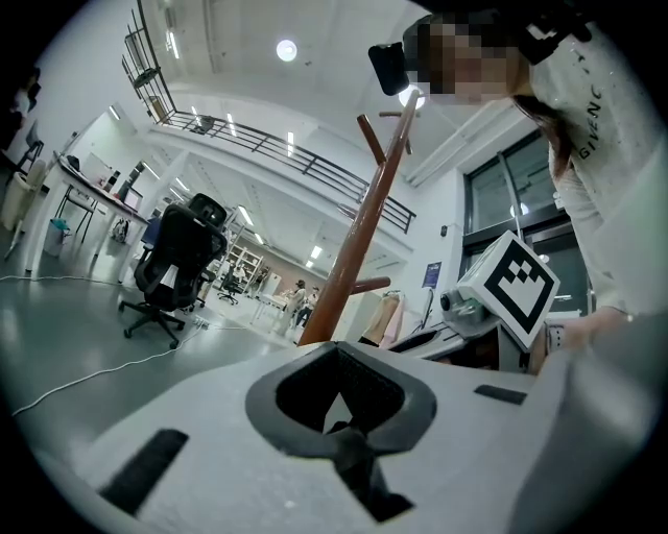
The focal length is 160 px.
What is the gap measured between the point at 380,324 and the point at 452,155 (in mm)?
4008

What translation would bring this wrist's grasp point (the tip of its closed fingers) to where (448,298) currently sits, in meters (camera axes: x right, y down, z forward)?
(0.115, -0.017, 0.037)

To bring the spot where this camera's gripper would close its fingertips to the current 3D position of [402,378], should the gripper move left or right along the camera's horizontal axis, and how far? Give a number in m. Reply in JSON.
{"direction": "right", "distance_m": 0.022}

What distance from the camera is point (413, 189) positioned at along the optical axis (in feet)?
12.703

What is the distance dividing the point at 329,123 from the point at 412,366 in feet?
16.267

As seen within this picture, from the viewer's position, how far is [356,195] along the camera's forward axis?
10.682 feet

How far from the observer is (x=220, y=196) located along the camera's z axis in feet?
12.475

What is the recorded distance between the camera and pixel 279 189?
2.712 meters

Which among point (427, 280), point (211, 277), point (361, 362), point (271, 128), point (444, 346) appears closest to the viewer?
point (361, 362)

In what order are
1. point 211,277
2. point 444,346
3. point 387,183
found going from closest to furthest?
point 444,346 < point 387,183 < point 211,277

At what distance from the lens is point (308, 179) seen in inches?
112.23

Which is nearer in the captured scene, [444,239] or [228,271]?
[444,239]

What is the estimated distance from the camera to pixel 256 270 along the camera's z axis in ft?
16.904

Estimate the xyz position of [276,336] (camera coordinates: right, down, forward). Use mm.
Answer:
(-1370, 1676, 3381)

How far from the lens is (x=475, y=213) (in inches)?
100.22

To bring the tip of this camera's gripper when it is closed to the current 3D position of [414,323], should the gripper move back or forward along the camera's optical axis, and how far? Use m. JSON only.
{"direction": "forward", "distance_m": 1.739}

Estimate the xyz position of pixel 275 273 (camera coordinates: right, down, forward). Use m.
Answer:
(-2.066, 0.303, 5.259)

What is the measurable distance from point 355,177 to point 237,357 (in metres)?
3.875

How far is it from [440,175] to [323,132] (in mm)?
3281

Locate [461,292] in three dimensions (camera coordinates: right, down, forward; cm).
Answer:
(12.6, 2.7, 13.1)

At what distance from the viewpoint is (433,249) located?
265.6 cm

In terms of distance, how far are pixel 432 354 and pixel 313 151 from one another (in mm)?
4148

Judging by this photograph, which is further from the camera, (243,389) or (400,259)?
(400,259)

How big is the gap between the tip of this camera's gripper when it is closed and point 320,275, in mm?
5090

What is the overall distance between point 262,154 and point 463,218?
4.300 metres

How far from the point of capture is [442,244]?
2510 millimetres

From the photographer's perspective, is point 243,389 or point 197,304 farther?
point 197,304
